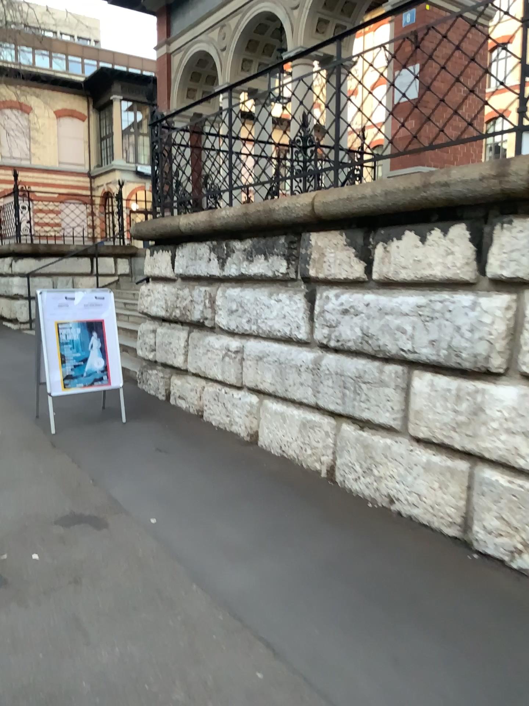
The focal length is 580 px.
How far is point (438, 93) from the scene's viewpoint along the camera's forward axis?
3.22 m

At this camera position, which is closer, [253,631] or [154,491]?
[253,631]

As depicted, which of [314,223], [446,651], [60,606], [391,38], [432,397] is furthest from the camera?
[314,223]

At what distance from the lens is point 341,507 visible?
11.5 feet

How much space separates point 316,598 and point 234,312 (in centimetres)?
274

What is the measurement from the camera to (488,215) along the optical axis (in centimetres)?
298

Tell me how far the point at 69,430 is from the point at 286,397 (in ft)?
6.51

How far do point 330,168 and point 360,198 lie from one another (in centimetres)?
60

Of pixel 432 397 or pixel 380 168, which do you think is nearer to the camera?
pixel 432 397

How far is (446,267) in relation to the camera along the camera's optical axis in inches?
123

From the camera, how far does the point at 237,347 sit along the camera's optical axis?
482 cm

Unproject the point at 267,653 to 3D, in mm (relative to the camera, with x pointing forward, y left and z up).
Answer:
(2197, -15, -1158)

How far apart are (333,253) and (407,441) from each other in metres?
1.33

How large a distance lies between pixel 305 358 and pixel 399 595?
186cm

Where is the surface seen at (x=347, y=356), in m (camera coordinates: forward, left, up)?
(3.76, -0.54, -0.07)

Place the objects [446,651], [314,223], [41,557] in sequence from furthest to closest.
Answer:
[314,223], [41,557], [446,651]

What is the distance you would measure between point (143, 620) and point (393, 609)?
1.04 metres

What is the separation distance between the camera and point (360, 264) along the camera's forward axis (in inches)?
145

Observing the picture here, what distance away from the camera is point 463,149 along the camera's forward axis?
10.1ft

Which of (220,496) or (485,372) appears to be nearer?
(485,372)

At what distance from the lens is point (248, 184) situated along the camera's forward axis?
15.4ft

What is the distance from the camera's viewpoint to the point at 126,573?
2736mm

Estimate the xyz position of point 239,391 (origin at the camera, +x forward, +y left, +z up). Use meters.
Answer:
(4.80, 0.19, -0.38)
